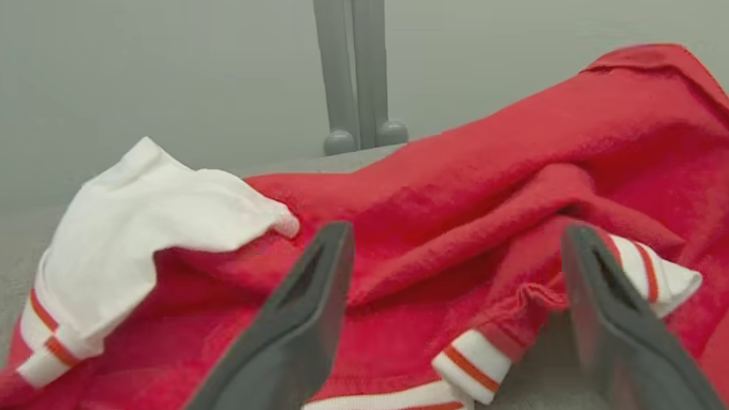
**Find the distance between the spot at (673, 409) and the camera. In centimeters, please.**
6.3

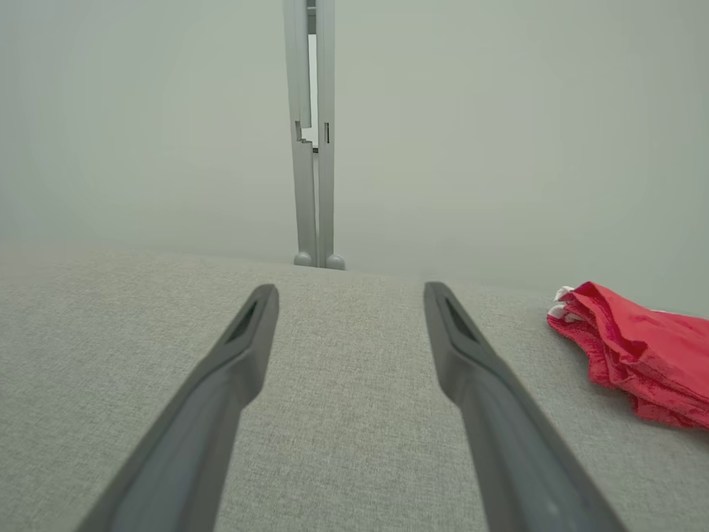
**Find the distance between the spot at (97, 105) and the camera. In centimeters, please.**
70.1

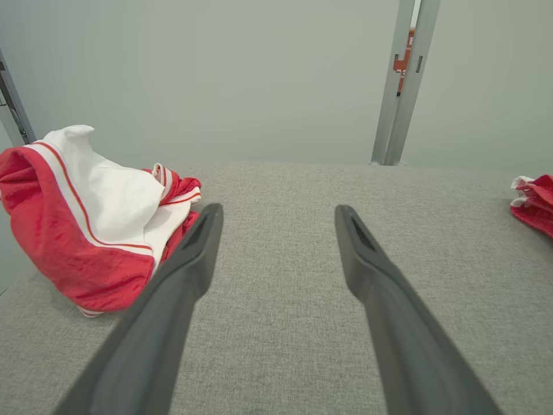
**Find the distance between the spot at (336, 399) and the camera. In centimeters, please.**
17.6

